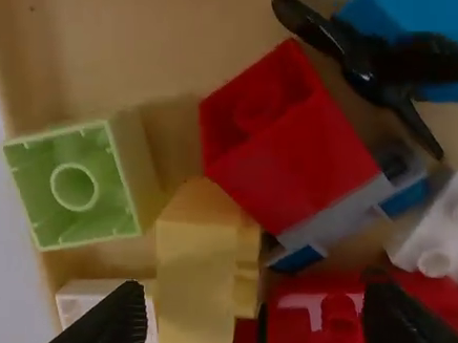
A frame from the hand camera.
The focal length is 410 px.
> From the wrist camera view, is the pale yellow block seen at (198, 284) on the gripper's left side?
yes
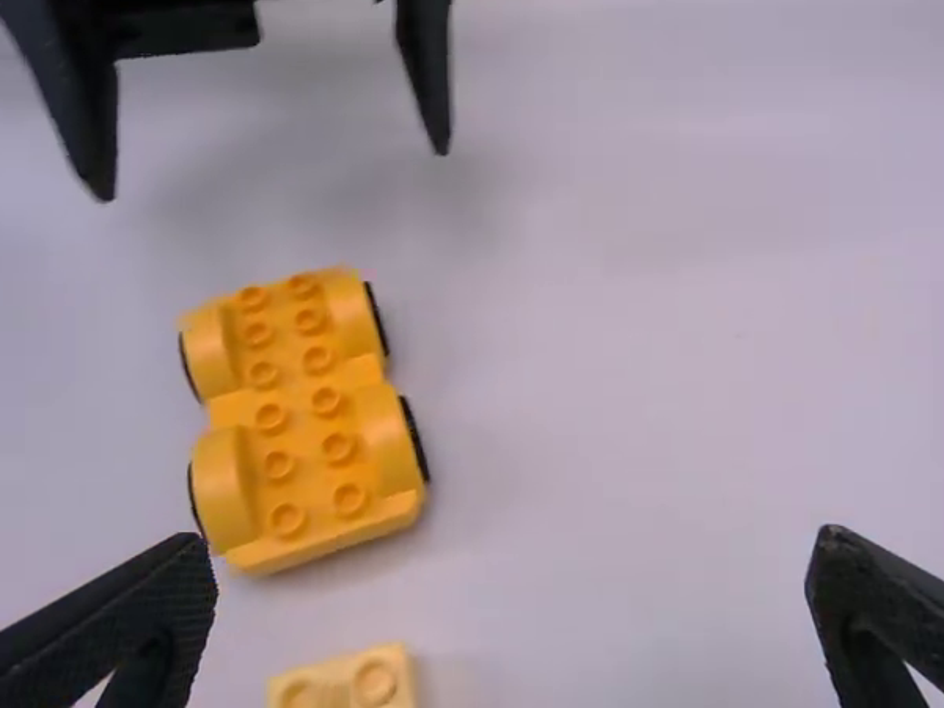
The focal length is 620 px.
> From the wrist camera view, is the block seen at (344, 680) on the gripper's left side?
yes
